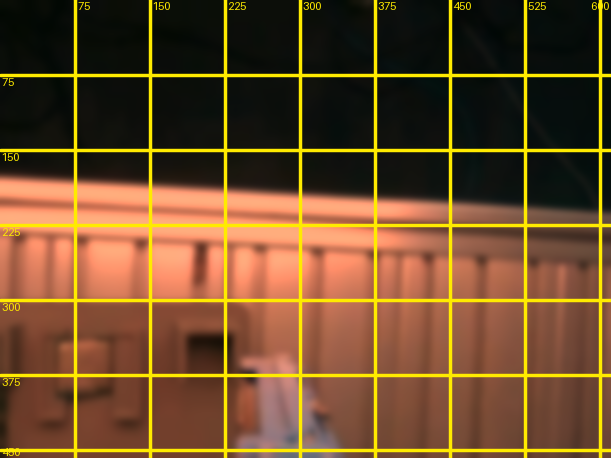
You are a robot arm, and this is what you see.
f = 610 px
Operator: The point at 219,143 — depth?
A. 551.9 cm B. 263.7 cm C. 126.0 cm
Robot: C. 126.0 cm
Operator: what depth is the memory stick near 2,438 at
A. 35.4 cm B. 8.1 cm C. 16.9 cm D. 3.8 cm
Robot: A. 35.4 cm
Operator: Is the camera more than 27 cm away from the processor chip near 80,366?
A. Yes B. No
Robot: A. Yes
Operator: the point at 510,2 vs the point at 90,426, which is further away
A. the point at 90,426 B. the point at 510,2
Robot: B. the point at 510,2
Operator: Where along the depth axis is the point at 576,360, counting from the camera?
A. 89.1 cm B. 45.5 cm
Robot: B. 45.5 cm
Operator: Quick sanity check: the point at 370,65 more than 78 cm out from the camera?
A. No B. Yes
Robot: B. Yes
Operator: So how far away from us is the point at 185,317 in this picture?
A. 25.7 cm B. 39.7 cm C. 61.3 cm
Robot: B. 39.7 cm
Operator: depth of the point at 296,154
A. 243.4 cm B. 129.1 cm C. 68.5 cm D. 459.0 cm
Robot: B. 129.1 cm
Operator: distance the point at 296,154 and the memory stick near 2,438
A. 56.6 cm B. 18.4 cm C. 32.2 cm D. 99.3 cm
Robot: D. 99.3 cm
